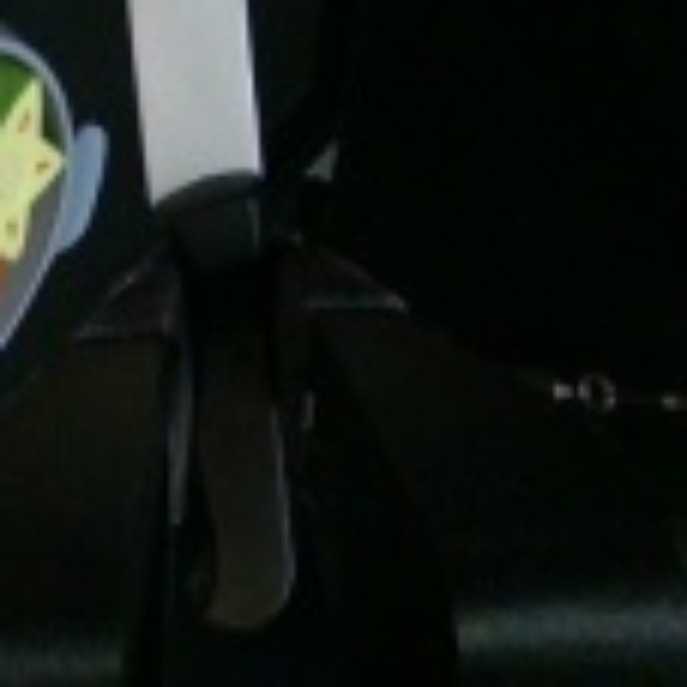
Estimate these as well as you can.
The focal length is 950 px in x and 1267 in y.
the spot at column 581, row 479 z-depth - 0.09 m.
viewer distance to the spot at column 3, row 153 - 0.27 m.
the spot at column 123, row 153 camera range - 0.43 m.
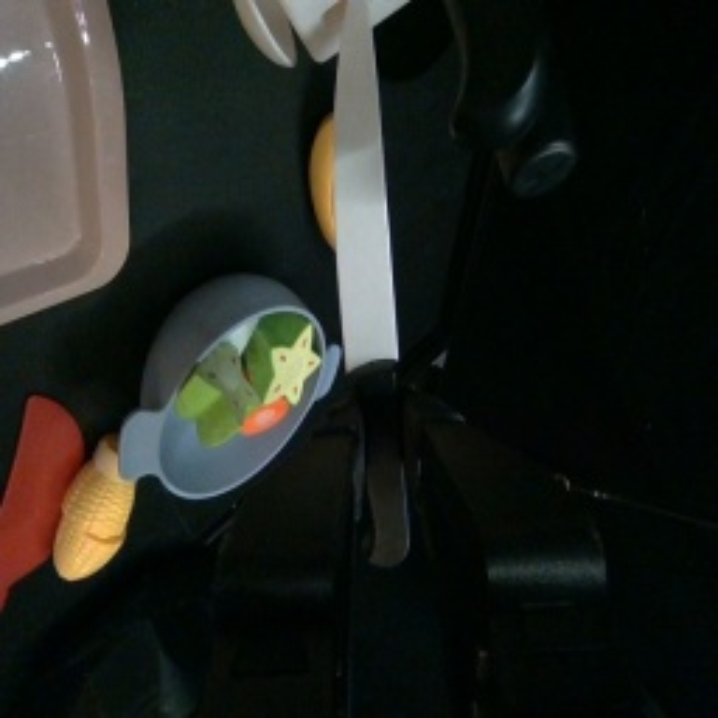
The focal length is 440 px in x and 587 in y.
the spot at column 685, row 245 z-depth - 0.34 m.
viewer distance to the spot at column 511, row 65 - 0.08 m.
the spot at column 124, row 281 camera range - 0.24 m.
